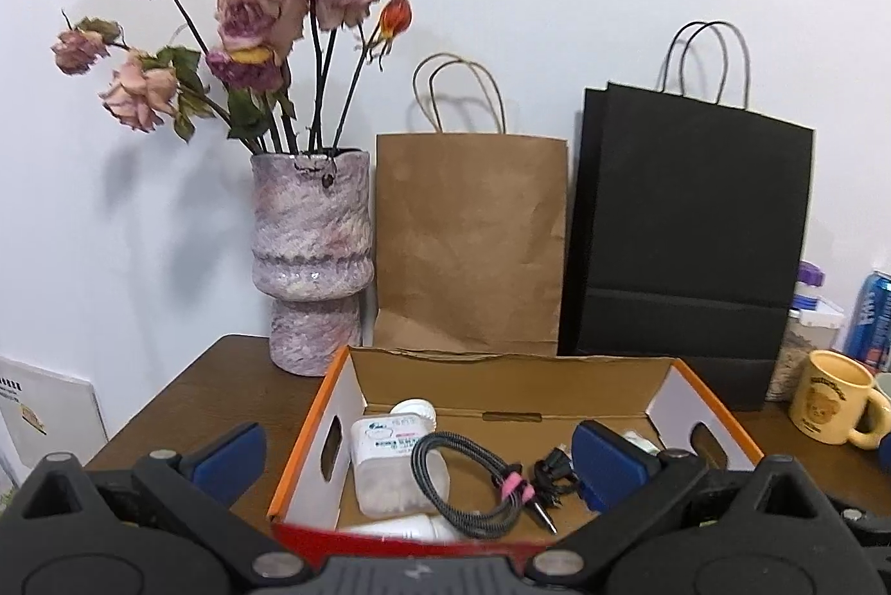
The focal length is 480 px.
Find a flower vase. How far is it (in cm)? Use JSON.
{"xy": [313, 229], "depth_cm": 45.3}
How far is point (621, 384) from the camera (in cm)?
44.1
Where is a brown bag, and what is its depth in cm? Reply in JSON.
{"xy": [471, 209], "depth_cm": 49.0}
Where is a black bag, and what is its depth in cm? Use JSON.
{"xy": [692, 195], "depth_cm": 40.6}
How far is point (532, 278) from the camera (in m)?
0.496
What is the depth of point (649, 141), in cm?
39.9
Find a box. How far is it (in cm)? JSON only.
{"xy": [517, 404], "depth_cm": 45.5}
